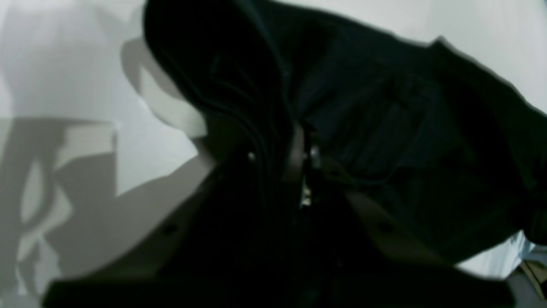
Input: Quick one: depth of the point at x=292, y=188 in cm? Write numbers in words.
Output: ten centimetres
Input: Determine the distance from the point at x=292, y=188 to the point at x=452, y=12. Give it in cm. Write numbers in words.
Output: twenty-two centimetres
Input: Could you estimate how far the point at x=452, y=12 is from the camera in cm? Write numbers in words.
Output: twenty centimetres
